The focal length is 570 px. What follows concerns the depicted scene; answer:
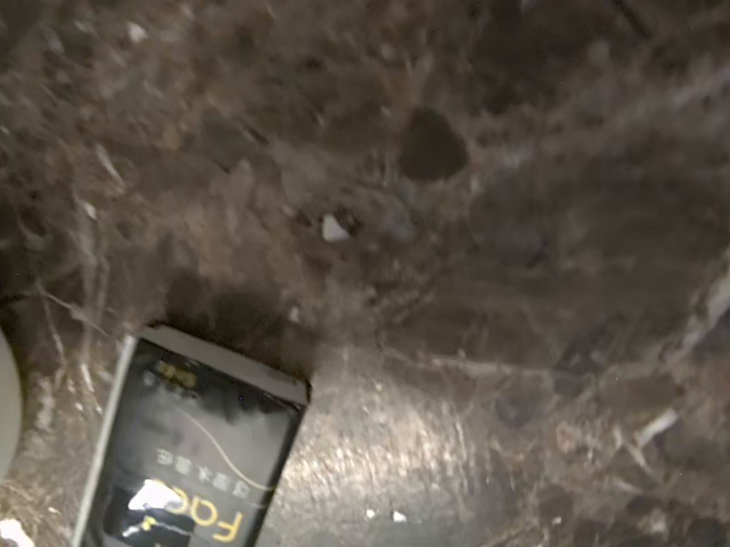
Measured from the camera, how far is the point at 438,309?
0.154 metres

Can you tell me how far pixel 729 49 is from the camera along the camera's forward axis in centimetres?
14.5

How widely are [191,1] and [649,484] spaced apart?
0.165 m

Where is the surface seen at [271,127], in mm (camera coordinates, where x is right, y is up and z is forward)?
(-25, 34, 146)

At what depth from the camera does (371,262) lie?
0.152 metres

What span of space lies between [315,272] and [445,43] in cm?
6.0

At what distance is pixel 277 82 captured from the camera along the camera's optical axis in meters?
0.145

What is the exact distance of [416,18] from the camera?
14.3cm

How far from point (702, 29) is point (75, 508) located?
203mm

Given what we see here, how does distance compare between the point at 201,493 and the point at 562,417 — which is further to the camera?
the point at 562,417

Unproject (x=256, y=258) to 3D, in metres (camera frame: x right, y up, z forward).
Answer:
(-0.030, 0.004, 0.151)

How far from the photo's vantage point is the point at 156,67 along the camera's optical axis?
14.3 centimetres

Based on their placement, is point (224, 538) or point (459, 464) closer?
point (224, 538)

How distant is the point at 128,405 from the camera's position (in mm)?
134

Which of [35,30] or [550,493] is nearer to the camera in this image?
[35,30]

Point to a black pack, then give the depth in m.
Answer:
(191,469), 0.137 m

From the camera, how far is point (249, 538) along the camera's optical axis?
0.142 m

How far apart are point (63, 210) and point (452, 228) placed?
0.105m
